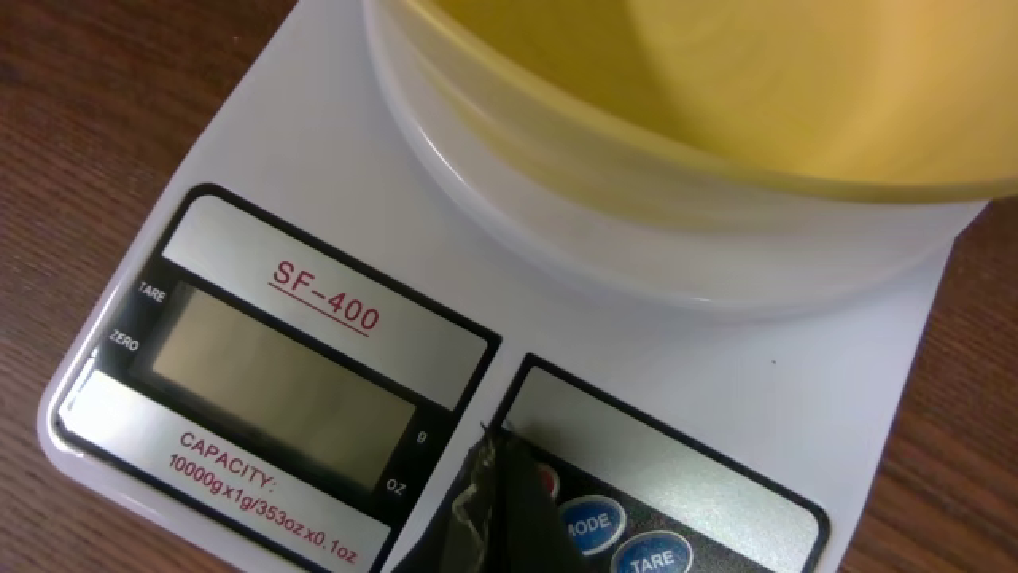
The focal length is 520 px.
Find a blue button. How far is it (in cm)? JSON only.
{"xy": [592, 514], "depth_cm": 9.8}
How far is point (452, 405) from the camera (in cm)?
9.9
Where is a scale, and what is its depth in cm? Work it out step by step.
Position in the image: (323, 328)
Endpoints: (149, 218), (857, 520)
Size in the image = sqrt((857 - 149)^2 + (520 - 218)^2) = 770 px
Real size ≈ 15.2 cm
Depth = focal length * real size / size in the image = 520 * 15.2 / 770 = 10.3 cm
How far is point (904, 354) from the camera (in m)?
0.11
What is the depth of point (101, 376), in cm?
9.8
